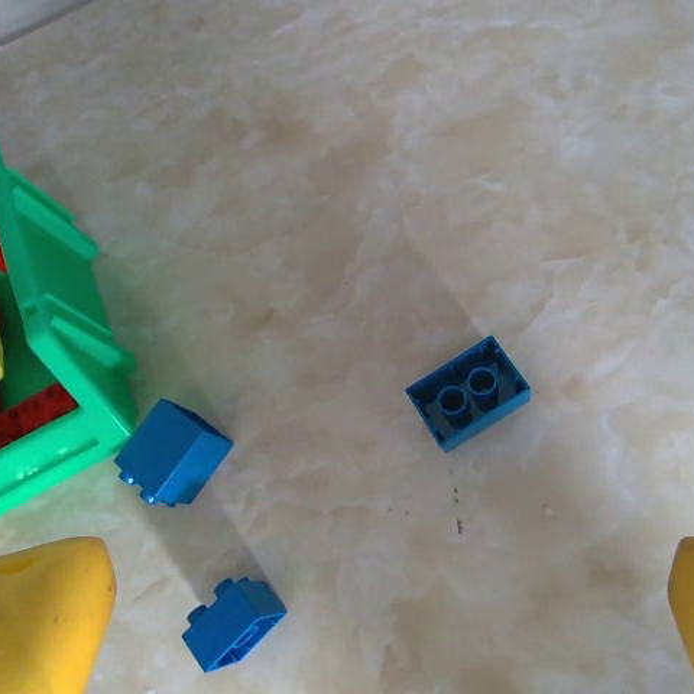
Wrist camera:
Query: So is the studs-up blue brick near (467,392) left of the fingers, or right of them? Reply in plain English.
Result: Should be right.
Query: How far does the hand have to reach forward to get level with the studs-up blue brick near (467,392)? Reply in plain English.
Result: The studs-up blue brick near (467,392) is 165 millimetres ahead.
